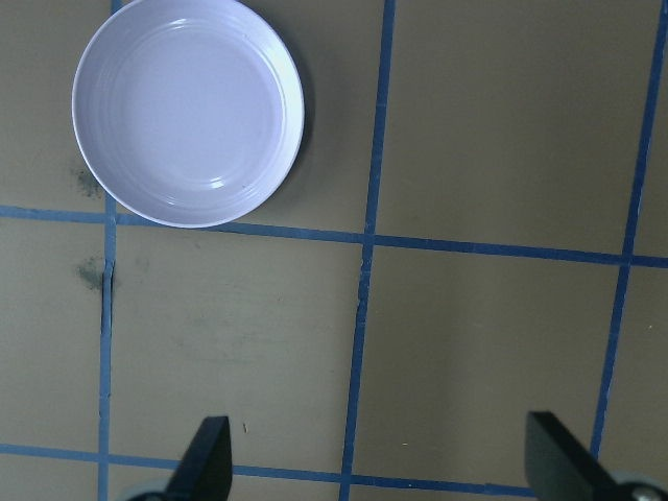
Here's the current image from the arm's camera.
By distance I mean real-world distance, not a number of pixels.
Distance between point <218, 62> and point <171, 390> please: About 312 mm.
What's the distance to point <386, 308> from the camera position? About 456 mm.
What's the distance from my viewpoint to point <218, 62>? About 428 mm.
